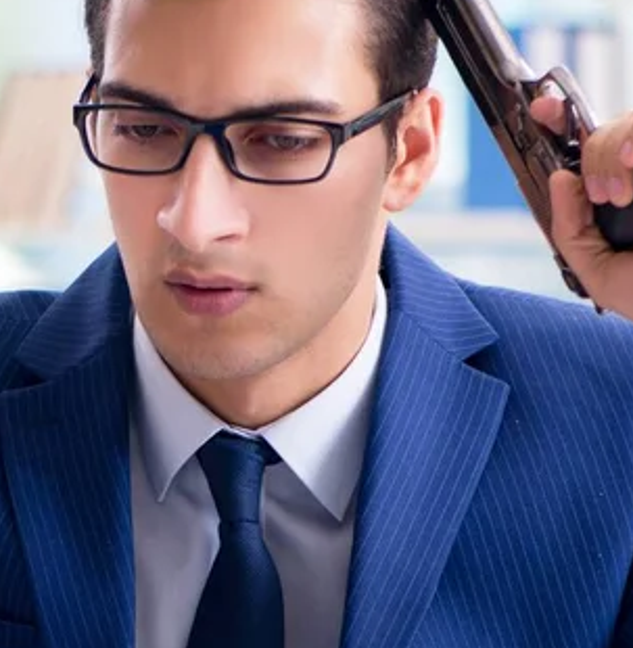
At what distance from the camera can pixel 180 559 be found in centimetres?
331

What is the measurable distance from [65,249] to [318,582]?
12.4 feet

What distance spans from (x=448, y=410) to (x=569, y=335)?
22 centimetres

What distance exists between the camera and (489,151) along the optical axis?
22.9 feet

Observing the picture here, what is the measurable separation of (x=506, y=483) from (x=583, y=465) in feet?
0.23

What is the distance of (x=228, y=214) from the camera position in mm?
3153

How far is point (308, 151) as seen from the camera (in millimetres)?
3264

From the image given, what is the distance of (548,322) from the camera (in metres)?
3.59

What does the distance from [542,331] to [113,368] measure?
1.29ft

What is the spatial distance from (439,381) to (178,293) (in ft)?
1.00

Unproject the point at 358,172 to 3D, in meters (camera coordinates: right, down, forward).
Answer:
(0.03, -0.12, 3.34)

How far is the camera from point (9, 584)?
10.6 ft

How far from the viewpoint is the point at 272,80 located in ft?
10.6

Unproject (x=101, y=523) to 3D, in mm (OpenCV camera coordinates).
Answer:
(-167, 155, 3230)

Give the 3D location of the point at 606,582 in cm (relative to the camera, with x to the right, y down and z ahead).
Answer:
(23, 20, 330)

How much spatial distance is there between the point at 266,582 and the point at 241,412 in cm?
29

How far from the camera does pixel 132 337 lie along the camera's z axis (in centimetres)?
350

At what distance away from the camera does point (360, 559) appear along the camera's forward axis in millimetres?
3162
